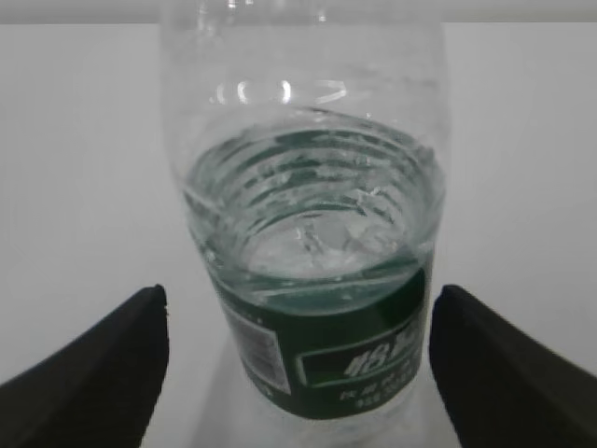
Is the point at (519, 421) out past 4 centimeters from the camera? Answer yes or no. Yes.
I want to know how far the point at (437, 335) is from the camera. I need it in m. Estimated at 0.115 meters.
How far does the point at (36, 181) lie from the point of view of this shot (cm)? 26.7 centimeters, roughly.
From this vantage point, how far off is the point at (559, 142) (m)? 0.249 meters from the camera.
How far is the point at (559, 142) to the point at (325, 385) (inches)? It's about 8.2 inches.
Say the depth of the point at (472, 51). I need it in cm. Roughly 34.3 centimeters from the viewpoint.
